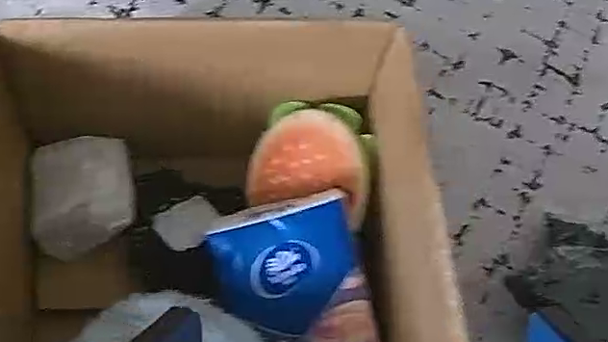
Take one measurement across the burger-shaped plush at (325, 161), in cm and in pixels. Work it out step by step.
Physical size ≈ 4.8 cm
Edge pixels: (255, 145), (372, 172)
Apparent size = sqrt((372 - 255)^2 + (172 - 145)^2) = 120 px
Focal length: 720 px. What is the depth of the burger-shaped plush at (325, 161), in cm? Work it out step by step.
Depth = focal length * physical size / apparent size = 720 * 4.8 / 120 = 28.8 cm
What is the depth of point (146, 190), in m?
0.299
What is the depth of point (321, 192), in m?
0.269
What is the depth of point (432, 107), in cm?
35.8
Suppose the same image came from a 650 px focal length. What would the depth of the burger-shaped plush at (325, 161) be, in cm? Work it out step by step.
Depth = focal length * physical size / apparent size = 650 * 4.8 / 120 = 26.0 cm
